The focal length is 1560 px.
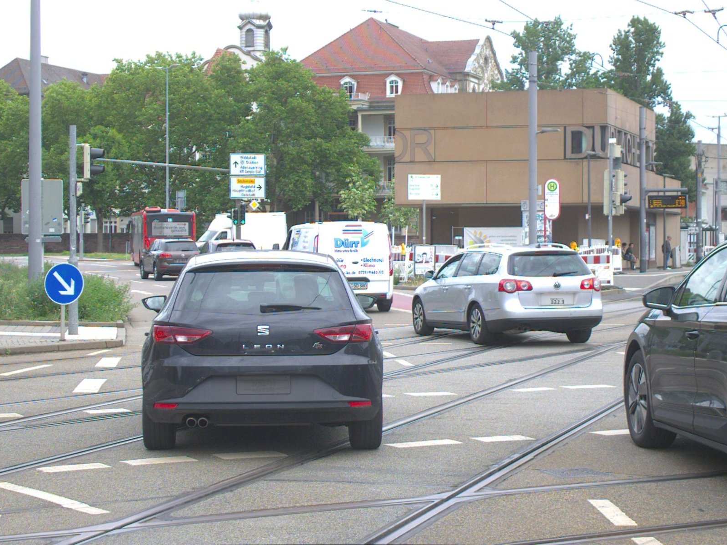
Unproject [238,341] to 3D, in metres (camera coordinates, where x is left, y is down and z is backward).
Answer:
(0.82, 0.45, -10.23)

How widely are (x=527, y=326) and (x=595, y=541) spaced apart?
14.2 m

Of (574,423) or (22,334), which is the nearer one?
(574,423)

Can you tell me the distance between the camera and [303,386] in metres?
10.3

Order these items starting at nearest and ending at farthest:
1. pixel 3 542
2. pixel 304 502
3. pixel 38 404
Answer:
1. pixel 3 542
2. pixel 304 502
3. pixel 38 404

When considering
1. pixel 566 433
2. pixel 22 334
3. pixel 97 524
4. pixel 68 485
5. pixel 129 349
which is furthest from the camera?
pixel 22 334

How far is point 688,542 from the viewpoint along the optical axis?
26.0ft

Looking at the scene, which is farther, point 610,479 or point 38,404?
point 38,404

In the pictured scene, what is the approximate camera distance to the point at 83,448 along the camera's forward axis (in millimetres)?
11389

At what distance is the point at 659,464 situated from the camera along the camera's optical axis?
35.3 feet

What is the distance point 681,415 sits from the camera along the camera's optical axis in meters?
10.9

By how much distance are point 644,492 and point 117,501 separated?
3.16 metres

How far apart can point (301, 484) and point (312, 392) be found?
0.60m

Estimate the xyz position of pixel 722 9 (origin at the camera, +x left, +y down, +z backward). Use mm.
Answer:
(-6283, -4578, -27366)

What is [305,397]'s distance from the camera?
1030 cm

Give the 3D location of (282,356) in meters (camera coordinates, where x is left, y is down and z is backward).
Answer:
(0.53, 0.55, -10.23)

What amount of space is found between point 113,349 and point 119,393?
20.9 feet

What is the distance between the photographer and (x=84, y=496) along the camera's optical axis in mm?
9225

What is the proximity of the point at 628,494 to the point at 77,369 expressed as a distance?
10150 mm

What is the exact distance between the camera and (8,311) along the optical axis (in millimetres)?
29646

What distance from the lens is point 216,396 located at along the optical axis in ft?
33.5

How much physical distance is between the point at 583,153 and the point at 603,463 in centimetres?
5397

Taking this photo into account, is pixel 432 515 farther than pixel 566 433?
No
